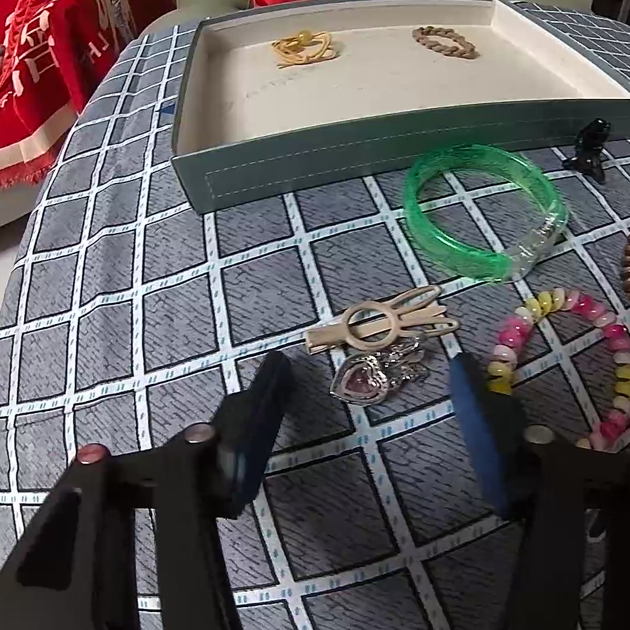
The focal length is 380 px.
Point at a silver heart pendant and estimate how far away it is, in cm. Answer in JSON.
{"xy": [365, 378], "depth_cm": 12.2}
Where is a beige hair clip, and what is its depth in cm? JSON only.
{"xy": [378, 326], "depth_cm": 13.4}
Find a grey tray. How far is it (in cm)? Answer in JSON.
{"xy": [402, 148], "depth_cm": 17.3}
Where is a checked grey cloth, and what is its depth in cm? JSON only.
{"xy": [179, 309], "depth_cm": 14.0}
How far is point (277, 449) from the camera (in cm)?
11.0
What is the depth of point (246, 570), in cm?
8.5
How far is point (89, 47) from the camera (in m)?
0.510
